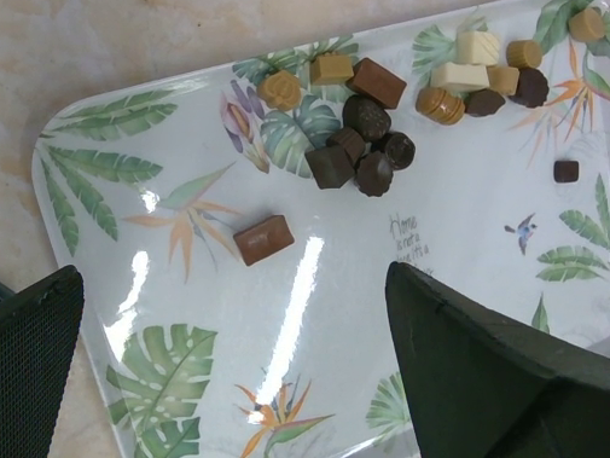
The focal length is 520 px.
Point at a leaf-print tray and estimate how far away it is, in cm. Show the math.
Pixel: (242, 353)
Edge pixels: (311, 44), (411, 454)
Span in pixels = sqrt((411 - 311)**2 + (454 - 44)**2) = 422 px
Real span ~ 30.7 cm
Distance = focal length * real span / span in pixels = 520 * 30.7 / 422 = 37.8 cm
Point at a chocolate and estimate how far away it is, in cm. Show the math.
Pixel: (262, 238)
Edge pixels: (240, 251), (288, 227)
Span in pixels = sqrt((288 - 240)**2 + (251 - 227)**2) = 54 px
Real span ~ 3.4 cm
Distance = focal length * real span / span in pixels = 520 * 3.4 / 54 = 32.7 cm
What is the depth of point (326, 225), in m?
0.36
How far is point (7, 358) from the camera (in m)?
0.10
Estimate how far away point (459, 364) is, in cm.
10.0
